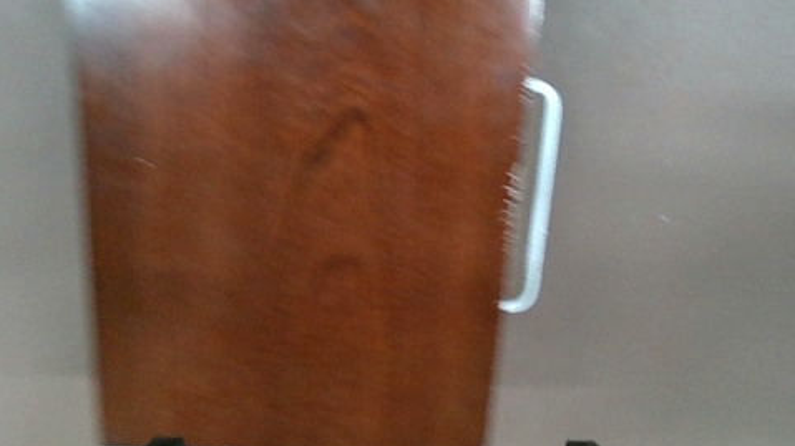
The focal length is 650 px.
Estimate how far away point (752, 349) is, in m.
0.680
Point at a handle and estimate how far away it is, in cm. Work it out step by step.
Location: (521, 300)
Endpoints: (519, 310), (545, 81)
Span in pixels = √((545 - 519)² + (310 - 81)²) = 230 px
Actual span ≈ 22.4 cm
Depth = focal length × actual span / span in pixels = 650 × 22.4 / 230 = 63.3 cm
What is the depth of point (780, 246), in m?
0.652
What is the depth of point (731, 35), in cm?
59.2
